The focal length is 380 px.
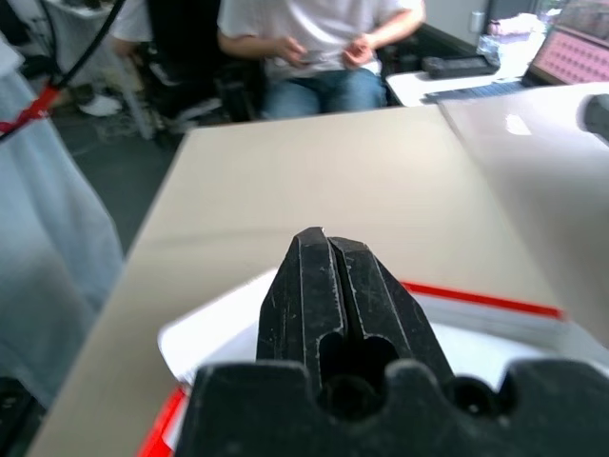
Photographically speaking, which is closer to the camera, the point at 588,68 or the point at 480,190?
the point at 480,190

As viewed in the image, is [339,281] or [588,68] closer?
[339,281]

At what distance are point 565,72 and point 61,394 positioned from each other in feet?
3.274

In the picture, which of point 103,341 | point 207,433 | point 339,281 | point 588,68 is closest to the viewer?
point 207,433

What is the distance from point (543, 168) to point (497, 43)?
0.801m

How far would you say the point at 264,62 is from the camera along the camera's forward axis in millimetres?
1028

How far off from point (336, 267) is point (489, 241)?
309 millimetres

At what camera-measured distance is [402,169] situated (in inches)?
17.40

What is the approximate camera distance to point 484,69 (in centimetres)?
95.7

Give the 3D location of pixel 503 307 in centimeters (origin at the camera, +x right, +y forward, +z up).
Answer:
(14.0, 25.4, -5.5)

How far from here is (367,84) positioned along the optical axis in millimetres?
976

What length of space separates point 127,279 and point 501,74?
101.6 centimetres

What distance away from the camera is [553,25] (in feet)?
2.625

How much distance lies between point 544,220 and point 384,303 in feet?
1.173

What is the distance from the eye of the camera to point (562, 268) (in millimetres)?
302

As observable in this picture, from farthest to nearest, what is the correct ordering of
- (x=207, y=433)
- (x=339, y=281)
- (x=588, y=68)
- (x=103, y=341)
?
(x=588, y=68), (x=103, y=341), (x=339, y=281), (x=207, y=433)

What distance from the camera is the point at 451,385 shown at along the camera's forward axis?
0.055 m

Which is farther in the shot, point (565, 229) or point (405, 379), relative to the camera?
point (565, 229)

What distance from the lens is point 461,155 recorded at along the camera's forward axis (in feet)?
1.482

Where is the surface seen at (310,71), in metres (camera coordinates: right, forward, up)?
(0.031, 1.007, 0.416)

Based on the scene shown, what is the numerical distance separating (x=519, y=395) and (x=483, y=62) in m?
1.114

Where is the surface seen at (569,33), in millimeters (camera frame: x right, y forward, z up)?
(555, 764, 396)

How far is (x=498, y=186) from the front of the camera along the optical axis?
0.400 meters
